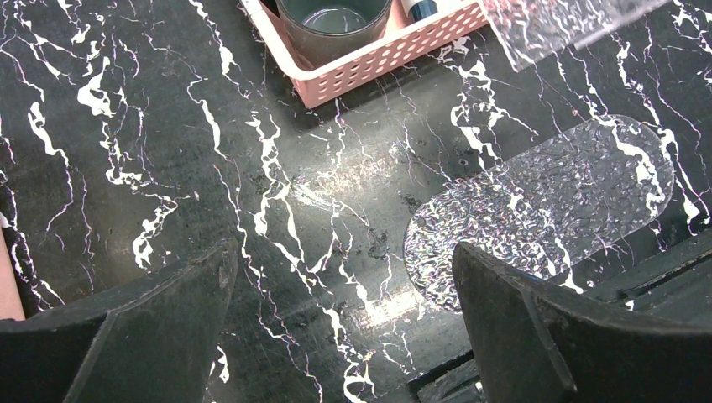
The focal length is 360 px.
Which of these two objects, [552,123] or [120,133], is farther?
[552,123]

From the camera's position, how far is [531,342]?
8.6 centimetres

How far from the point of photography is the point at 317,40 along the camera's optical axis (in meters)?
0.274

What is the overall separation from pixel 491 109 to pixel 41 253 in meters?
0.437

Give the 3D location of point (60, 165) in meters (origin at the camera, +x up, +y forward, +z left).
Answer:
(0.036, 0.324, 0.261)

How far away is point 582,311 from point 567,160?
33.7cm

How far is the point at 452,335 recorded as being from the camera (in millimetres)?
332

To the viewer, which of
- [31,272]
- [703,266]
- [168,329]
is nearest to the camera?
[168,329]

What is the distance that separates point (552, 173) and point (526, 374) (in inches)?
12.60

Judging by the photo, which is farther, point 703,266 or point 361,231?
point 703,266

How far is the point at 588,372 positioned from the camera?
0.066 meters

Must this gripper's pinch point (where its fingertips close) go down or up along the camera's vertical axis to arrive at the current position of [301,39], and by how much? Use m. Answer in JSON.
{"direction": "up", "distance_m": 0.147}

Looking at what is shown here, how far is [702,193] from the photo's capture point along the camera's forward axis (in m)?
0.368

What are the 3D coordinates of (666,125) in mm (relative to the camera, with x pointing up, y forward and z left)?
(83, 374, -331)

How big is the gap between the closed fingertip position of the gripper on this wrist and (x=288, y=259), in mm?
190

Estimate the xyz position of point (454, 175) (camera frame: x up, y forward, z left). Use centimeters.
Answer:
(2.9, 35.0, -10.2)

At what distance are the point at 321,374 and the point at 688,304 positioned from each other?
1.198 feet

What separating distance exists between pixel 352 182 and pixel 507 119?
0.169m

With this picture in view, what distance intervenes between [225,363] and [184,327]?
0.801ft

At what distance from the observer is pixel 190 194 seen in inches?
12.97

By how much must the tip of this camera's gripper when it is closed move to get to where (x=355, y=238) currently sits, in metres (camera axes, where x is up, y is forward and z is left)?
(-0.013, 0.186, -0.008)

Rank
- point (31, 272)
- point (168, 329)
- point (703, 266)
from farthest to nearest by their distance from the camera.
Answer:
point (703, 266)
point (31, 272)
point (168, 329)

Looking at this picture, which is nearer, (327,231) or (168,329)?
(168,329)

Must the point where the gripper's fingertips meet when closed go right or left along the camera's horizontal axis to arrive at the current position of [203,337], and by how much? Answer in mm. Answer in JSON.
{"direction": "left", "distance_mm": 44}

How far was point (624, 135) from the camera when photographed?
1.207 feet

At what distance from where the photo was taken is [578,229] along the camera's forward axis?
353 millimetres

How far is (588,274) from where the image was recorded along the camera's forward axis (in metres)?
0.348
